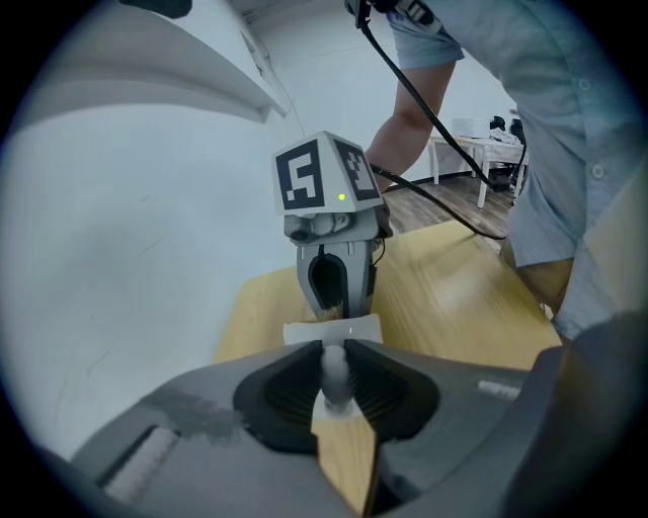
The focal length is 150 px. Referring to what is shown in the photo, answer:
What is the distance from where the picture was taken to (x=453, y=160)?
164.7 cm

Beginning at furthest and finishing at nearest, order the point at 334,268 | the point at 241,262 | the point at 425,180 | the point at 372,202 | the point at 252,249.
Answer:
the point at 425,180
the point at 252,249
the point at 241,262
the point at 334,268
the point at 372,202

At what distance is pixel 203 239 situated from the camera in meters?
0.326

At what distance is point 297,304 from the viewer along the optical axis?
298 millimetres

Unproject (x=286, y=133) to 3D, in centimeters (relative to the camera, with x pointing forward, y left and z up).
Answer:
(127.2, 41.0, 133.8)

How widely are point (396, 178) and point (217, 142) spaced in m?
0.652

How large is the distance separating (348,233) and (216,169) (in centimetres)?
55.2

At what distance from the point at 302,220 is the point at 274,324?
22.4cm

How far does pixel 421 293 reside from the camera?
0.719ft

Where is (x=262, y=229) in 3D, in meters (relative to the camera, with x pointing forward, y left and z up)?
(0.638, 0.278, 0.148)

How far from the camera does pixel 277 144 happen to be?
3.620ft

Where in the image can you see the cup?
(333, 331)

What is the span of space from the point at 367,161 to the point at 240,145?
2.555 feet

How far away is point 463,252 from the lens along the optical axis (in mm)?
237

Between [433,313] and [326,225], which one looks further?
[433,313]

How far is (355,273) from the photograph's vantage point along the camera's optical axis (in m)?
0.140

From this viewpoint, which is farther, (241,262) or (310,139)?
(241,262)

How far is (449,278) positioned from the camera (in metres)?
0.216
